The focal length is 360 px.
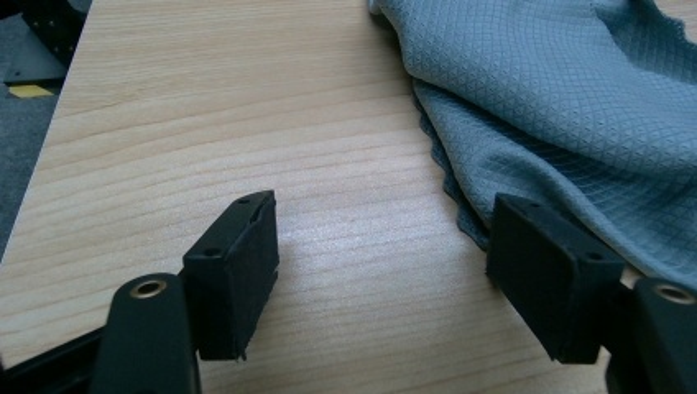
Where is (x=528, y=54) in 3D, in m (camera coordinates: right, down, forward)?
(0.058, -0.046, 0.115)

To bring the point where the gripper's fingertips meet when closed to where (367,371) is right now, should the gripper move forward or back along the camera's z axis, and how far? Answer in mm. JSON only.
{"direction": "back", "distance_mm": 23}

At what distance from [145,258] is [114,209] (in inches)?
0.87

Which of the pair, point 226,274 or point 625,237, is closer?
point 226,274

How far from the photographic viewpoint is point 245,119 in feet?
0.434

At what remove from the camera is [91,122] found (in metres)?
0.131

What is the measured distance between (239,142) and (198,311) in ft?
0.248

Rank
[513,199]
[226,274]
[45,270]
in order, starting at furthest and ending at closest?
[45,270], [513,199], [226,274]

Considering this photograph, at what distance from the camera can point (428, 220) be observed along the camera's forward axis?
11.2 centimetres

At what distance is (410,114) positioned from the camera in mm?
134

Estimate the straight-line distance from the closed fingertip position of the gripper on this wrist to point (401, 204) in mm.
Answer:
9

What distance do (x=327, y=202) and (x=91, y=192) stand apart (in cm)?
7.8

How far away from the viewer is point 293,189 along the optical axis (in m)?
0.117

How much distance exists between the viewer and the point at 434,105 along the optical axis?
120 millimetres

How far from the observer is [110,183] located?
0.388ft

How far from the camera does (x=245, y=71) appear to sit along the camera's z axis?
14.5cm

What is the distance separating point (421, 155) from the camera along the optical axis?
124mm

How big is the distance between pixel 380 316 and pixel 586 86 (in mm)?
96

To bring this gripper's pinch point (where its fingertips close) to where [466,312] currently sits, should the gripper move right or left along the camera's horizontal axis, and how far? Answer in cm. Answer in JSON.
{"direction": "right", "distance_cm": 2.3}

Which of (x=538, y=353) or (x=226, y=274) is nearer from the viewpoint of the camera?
(x=226, y=274)

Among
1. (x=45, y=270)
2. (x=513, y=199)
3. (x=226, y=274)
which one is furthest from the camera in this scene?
(x=45, y=270)

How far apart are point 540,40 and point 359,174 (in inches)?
3.09

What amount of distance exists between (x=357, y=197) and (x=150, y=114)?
0.281ft

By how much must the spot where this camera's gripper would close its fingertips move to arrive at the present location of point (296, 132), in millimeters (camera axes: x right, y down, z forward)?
(-28, -31, 16)

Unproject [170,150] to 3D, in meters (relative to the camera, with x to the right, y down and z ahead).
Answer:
(-0.063, -0.017, 0.125)

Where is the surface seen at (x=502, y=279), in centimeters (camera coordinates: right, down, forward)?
(3.6, 1.9, 8.3)

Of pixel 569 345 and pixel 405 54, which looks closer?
pixel 569 345
